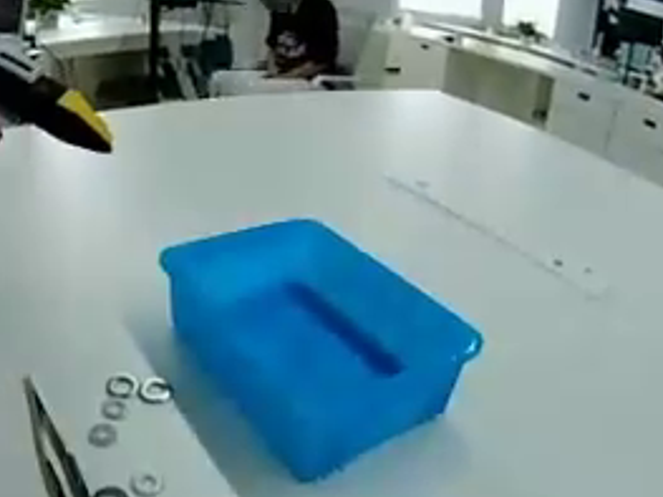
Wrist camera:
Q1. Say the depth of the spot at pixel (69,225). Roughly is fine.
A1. 45 cm

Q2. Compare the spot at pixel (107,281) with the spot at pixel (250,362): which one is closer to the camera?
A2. the spot at pixel (250,362)

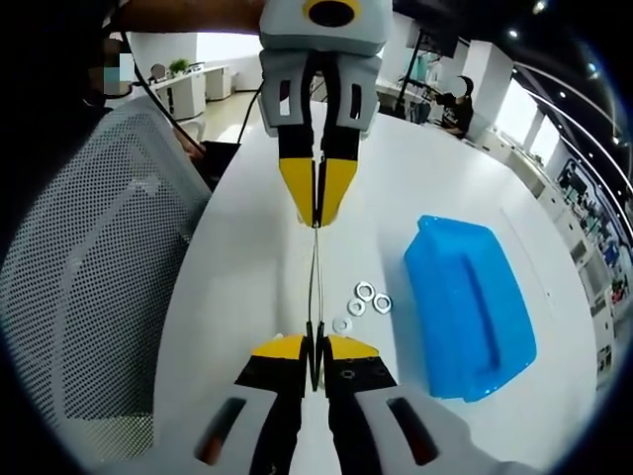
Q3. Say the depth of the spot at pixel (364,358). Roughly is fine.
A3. 8 cm

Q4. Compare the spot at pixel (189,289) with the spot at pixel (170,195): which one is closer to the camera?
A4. the spot at pixel (189,289)

